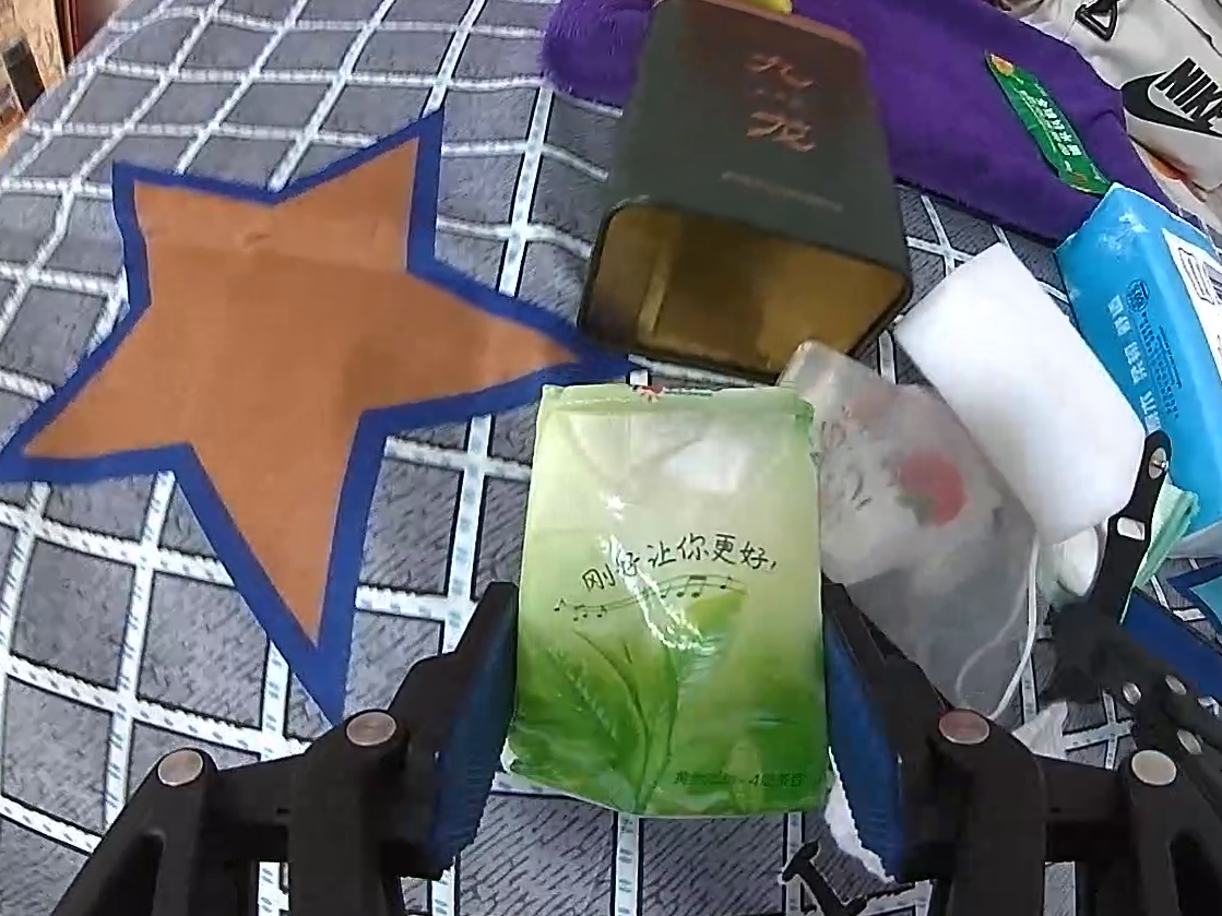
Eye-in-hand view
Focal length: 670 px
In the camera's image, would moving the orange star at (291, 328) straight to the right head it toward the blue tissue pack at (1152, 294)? yes
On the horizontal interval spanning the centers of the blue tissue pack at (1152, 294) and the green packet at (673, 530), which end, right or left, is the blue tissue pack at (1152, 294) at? right
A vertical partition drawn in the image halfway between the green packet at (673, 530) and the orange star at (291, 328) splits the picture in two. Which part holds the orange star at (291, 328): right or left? left
